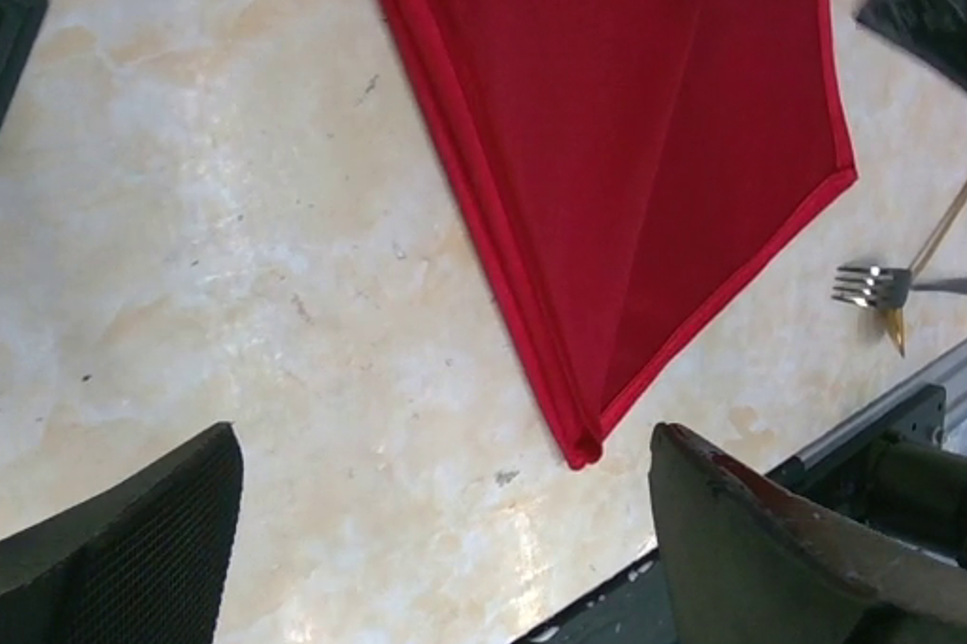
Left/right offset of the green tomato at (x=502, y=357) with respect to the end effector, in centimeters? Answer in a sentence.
No green tomato in view, so I can't say.
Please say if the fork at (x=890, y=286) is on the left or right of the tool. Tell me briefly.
Hmm, right.
